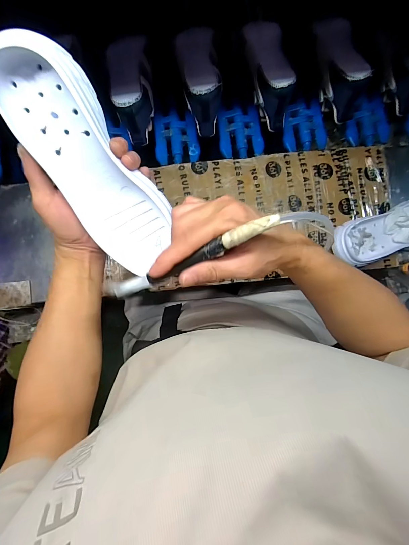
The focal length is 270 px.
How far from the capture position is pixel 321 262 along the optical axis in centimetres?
27.6

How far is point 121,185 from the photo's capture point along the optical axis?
303 millimetres

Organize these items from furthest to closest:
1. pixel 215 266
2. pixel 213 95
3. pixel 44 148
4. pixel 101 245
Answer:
1. pixel 213 95
2. pixel 101 245
3. pixel 44 148
4. pixel 215 266

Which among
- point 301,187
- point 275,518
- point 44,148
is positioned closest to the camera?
point 275,518

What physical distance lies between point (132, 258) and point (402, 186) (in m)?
0.568

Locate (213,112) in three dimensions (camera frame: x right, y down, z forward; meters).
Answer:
(0.018, -0.310, 0.519)

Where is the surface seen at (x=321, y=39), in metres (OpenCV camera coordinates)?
(0.244, -0.486, 0.556)

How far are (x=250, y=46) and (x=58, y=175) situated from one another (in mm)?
490

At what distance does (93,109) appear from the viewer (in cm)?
25.8

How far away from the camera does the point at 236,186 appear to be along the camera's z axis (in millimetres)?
530

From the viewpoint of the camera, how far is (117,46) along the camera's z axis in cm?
53.6

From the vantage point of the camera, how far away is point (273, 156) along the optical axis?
0.543 meters

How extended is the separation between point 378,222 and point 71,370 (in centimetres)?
57.7

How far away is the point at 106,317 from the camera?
2.166ft

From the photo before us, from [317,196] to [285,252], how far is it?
0.336 meters

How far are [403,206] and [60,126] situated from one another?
58.6cm

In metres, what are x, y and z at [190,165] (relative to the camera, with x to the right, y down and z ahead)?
(-0.027, -0.212, 0.531)

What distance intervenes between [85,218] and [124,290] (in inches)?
4.22

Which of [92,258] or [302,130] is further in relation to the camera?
[302,130]

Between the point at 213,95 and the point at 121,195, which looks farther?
the point at 213,95

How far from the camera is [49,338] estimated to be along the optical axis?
0.328 meters

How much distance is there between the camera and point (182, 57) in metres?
0.515

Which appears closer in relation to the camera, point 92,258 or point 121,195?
point 121,195
